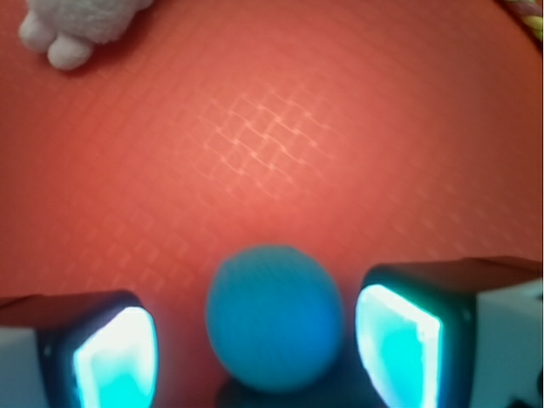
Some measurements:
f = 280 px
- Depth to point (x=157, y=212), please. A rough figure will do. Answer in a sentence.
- That's 0.11 meters.
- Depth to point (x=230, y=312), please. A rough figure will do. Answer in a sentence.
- That's 0.07 meters.
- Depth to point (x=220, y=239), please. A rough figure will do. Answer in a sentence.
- That's 0.10 meters.
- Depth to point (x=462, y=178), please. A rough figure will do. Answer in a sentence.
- That's 0.11 meters.
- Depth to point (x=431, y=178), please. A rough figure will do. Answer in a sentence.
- That's 0.11 meters.
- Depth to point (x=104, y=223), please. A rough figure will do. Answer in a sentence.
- That's 0.10 meters.
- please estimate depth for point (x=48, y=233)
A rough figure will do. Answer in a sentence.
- That's 0.10 meters.
